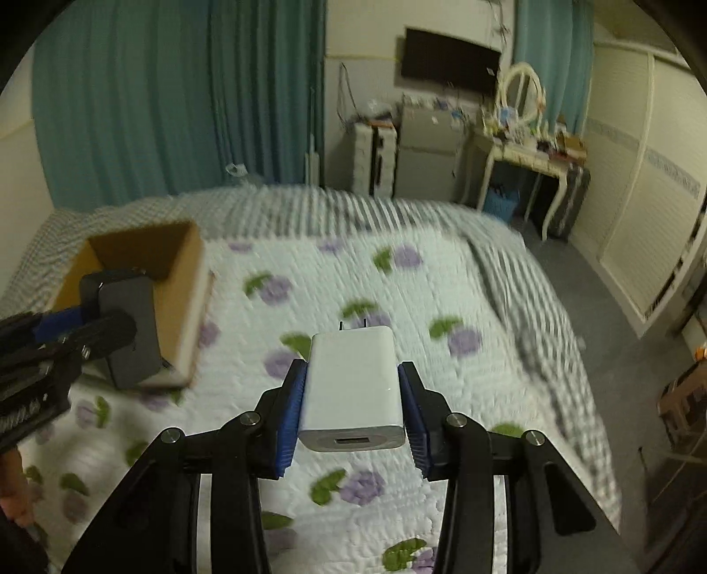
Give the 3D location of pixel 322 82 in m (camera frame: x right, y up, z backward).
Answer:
(-0.222, 1.579, -1.543)

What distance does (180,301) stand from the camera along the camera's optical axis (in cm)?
25.8

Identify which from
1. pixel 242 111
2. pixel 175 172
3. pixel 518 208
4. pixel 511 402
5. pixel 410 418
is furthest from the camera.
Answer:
pixel 518 208

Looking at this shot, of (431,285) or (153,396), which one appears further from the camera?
(431,285)

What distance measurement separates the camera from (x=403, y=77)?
146.0 centimetres

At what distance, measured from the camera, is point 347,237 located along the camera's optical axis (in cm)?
42.5

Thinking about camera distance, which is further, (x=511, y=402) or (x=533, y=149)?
(x=533, y=149)

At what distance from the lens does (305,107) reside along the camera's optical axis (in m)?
1.72

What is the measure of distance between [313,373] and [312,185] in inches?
89.01

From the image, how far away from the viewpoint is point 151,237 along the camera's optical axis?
29.7 cm

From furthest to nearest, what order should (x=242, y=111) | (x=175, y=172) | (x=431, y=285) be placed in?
(x=242, y=111) → (x=175, y=172) → (x=431, y=285)

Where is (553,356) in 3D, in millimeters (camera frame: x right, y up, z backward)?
(268, -80, -285)

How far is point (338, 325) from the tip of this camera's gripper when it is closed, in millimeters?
210

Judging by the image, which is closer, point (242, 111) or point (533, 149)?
point (533, 149)

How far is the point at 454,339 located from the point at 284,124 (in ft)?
7.07

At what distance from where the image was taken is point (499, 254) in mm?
397

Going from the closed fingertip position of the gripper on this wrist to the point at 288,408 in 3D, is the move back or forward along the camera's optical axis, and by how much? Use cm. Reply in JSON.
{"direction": "back", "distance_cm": 4.2}

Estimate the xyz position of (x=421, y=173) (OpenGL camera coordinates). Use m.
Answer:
(0.464, 0.830, -1.665)

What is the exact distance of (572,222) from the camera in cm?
168.4

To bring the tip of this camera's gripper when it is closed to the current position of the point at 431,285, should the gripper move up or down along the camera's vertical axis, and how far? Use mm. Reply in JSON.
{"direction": "up", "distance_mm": 52}

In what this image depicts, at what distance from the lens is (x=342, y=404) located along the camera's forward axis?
94 millimetres

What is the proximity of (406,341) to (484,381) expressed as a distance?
0.10 m

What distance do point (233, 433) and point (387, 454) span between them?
209 mm

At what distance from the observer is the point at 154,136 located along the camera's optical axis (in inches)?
41.53

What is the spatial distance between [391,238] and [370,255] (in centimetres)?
4.9

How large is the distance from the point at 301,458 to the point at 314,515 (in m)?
0.06

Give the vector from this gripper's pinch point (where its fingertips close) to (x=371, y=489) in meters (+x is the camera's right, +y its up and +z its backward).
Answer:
(0.016, -0.143, -0.079)
